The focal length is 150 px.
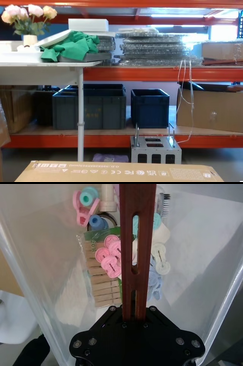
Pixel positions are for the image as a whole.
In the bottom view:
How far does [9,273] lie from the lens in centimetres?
37.5

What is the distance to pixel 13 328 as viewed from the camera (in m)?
0.674

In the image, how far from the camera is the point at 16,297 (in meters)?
0.581

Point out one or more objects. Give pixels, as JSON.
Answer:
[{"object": "handle", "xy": [136, 240]}, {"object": "basket wall", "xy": [46, 260]}]

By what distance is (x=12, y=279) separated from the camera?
38.4 centimetres

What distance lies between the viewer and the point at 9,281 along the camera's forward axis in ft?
1.266
